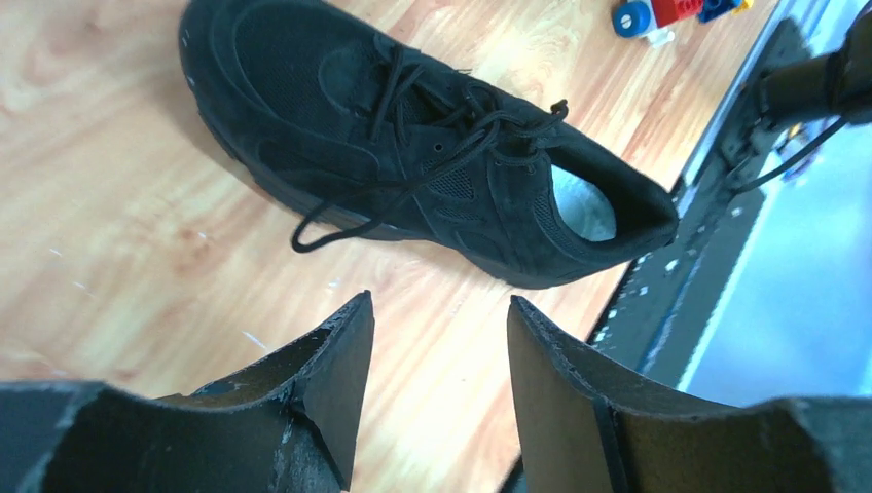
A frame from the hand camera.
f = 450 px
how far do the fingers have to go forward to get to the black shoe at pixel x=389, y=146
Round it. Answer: 9 cm
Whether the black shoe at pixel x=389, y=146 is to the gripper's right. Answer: No
